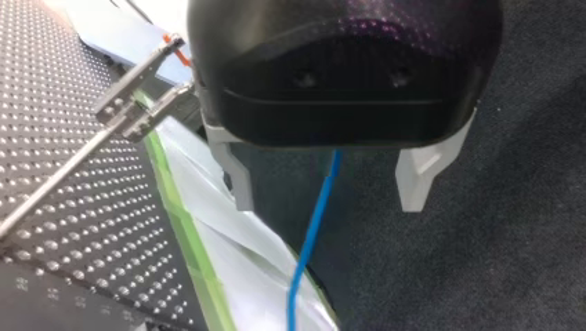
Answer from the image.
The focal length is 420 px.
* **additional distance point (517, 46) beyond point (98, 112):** 60 centimeters
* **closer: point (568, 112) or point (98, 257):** Point (98, 257)
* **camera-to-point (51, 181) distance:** 24 centimeters
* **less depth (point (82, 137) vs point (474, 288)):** Point (82, 137)
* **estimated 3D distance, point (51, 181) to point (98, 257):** 10 centimeters
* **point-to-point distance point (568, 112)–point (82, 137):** 70 centimeters
